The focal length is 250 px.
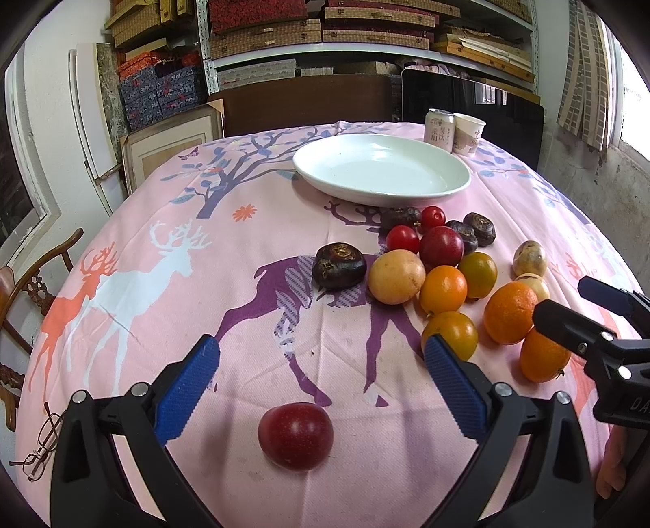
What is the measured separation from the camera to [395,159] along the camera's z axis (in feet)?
1.291

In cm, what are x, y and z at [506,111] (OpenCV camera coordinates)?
(101.6, -86.1, 88.0)

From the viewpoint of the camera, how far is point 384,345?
0.540 ft

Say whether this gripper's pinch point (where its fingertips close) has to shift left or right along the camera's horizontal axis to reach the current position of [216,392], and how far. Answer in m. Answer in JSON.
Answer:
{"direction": "left", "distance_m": 0.070}

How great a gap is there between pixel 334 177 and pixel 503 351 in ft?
0.988

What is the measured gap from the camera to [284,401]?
0.458ft

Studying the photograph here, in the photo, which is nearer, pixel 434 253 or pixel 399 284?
pixel 399 284

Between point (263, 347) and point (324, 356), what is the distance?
0.044m

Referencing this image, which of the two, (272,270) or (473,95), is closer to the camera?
(272,270)

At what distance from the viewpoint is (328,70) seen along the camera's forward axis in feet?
3.123

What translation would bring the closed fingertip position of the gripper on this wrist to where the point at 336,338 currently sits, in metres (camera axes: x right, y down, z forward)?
(0.011, 0.015, 0.041)

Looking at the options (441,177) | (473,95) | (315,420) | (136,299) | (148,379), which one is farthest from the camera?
(473,95)

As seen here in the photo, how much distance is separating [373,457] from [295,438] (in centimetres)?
5.4

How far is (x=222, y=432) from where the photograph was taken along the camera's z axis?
122 mm

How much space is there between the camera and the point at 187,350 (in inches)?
6.49

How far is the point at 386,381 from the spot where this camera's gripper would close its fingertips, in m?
0.059

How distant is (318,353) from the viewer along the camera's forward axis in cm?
16.3

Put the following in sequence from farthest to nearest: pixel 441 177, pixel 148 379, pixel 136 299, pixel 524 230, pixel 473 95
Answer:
pixel 473 95, pixel 441 177, pixel 524 230, pixel 136 299, pixel 148 379

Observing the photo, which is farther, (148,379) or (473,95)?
(473,95)

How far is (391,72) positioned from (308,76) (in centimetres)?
45.5

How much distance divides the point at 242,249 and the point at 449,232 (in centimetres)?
19.8

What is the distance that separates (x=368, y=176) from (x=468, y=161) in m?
0.245

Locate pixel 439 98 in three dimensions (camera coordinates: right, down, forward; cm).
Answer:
(56.7, -81.2, 90.0)

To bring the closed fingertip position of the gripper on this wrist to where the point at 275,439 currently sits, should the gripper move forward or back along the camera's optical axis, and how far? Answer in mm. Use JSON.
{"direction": "back", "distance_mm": 37}

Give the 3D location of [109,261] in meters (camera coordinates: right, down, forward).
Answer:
(-0.272, -0.008, 0.236)

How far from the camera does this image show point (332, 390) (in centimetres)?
14.4

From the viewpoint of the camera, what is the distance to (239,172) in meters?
0.394
